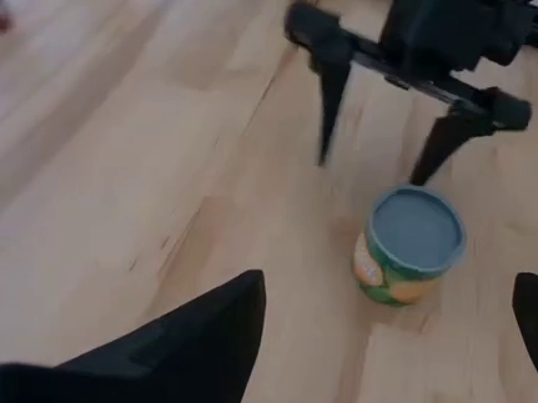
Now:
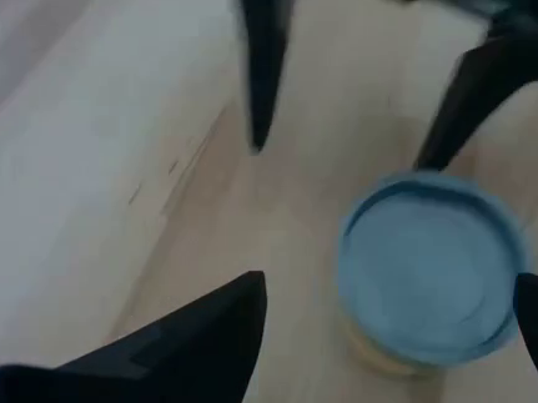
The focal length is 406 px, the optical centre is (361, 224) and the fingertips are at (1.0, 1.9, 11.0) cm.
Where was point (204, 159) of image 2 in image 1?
[188, 238]
